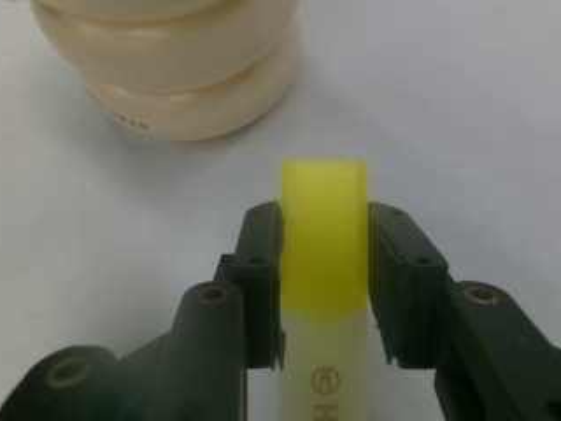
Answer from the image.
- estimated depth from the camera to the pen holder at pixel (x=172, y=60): 5 inches.
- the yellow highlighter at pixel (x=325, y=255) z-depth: 4 inches.
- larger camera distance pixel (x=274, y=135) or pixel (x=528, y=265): Pixel (x=274, y=135).
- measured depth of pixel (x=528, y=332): 2 inches.
